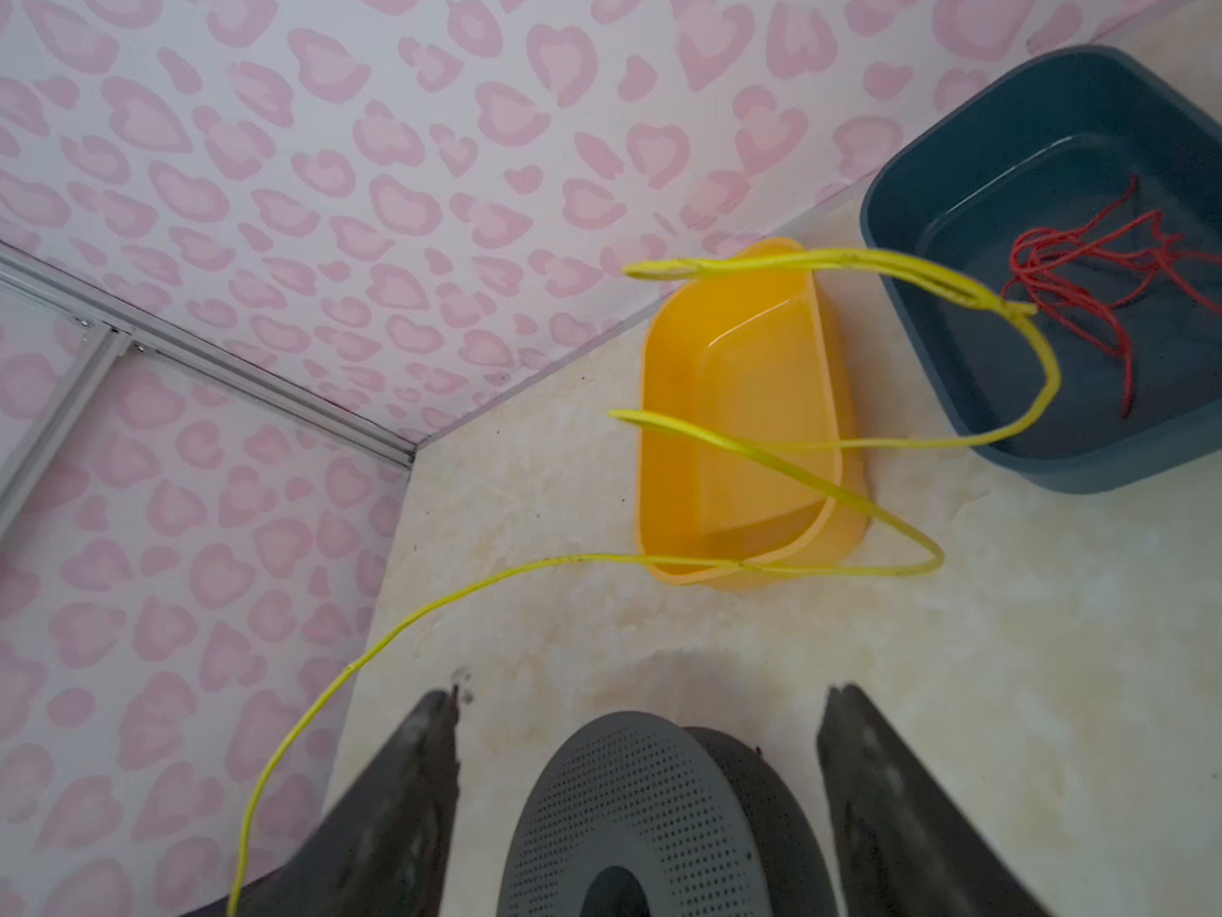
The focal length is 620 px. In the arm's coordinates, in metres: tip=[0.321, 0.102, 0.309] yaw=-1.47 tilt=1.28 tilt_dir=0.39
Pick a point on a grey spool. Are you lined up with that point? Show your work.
Grey spool: at (631, 825)
Spot straight below the gripper: (1115, 849)
Error right in the image ~ -0.217 m
Error up in the image ~ 0.019 m
Image right, in the arm's axes = (cos(yaw), sin(yaw)) = (cos(-1.47), sin(-1.47)) = (0.101, -0.995)
Image up, in the arm's axes = (-sin(yaw), cos(yaw)) = (0.995, 0.101)
Move = error right * image right + error up * image up = -0.217 * (0.101, -0.995) + 0.019 * (0.995, 0.101) = (-0.003, 0.218) m
New position = tip + move = (0.321, 0.102) + (-0.003, 0.218) = (0.318, 0.320) m
Distance to move = sqrt((-0.003)**2 + 0.218**2) = 0.218 m
Lined up (within 0.02 m)? 0.218 >= 0.02, so no
